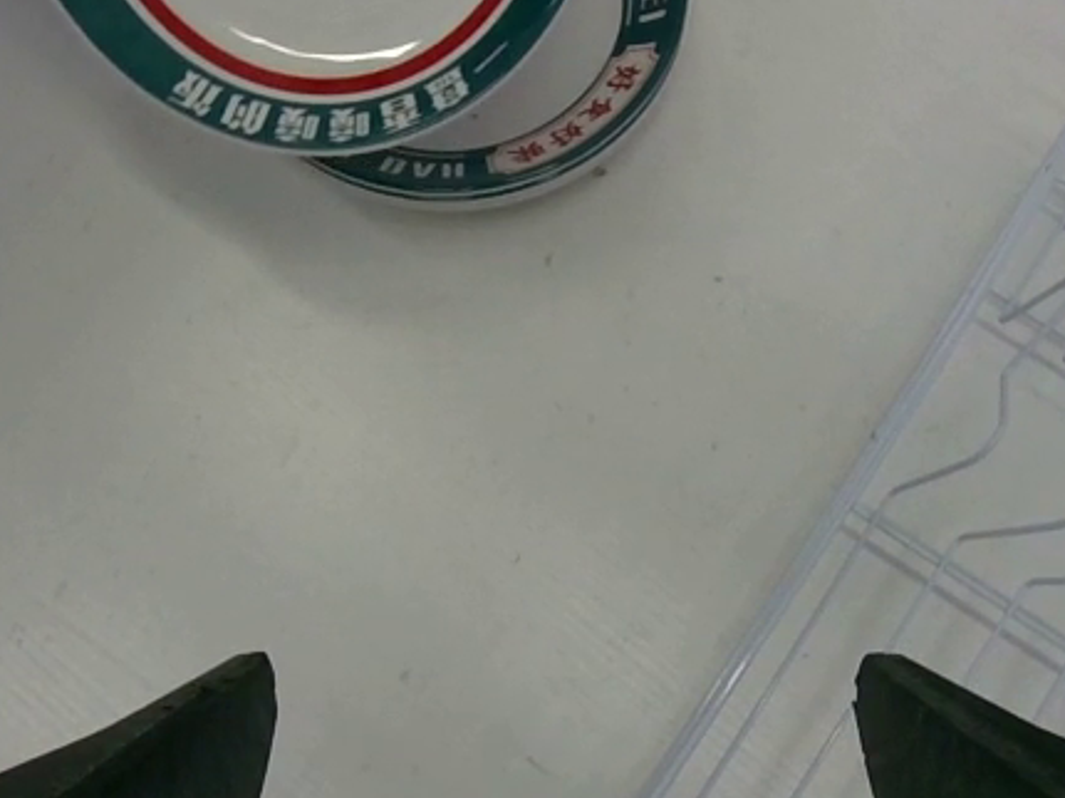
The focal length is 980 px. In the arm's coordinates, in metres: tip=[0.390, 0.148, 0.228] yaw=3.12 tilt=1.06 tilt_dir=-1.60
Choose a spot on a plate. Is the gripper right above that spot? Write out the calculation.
Plate: at (538, 135)
Spot straight below the gripper: (561, 717)
Gap right in the picture ≈ -0.009 m
Gap up in the picture ≈ 0.237 m
Picture right, in the arm's axes = (cos(yaw), sin(yaw)) = (cos(3.12), sin(3.12)) = (-1.000, 0.022)
Picture up, in the arm's axes = (-sin(yaw), cos(yaw)) = (-0.022, -1.000)
Move = gap right × picture right + gap up × picture up = -0.009 × (-1.000, 0.022) + 0.237 × (-0.022, -1.000) = (0.004, -0.237) m
Target = tip + move = (0.390, 0.148) + (0.004, -0.237) = (0.394, -0.089) m
Length of the move = √(0.004² + (-0.237)²) = 0.237 m
Lined up (within 0.02 m)? 0.237 ≥ 0.02, so no
